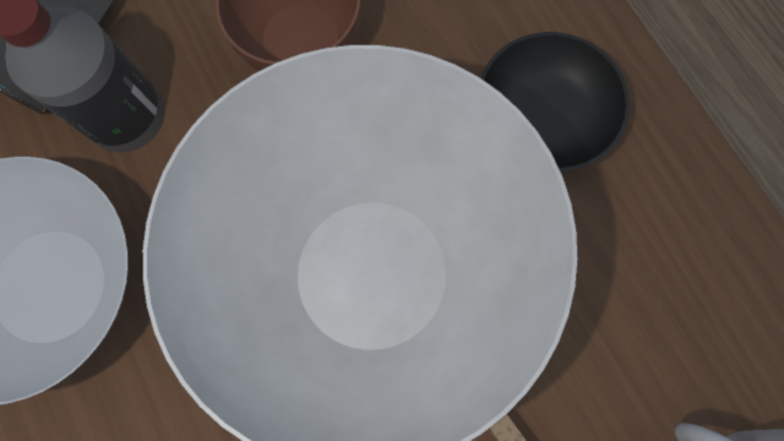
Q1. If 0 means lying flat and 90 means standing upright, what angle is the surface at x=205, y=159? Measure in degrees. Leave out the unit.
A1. 70

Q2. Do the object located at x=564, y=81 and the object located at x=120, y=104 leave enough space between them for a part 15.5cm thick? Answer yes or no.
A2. Yes.

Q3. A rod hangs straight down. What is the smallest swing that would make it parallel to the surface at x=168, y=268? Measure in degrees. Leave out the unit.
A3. 18

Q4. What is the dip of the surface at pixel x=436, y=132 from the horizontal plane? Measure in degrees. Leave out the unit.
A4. 61

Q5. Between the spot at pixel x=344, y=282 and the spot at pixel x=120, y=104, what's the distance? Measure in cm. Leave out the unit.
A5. 20.2

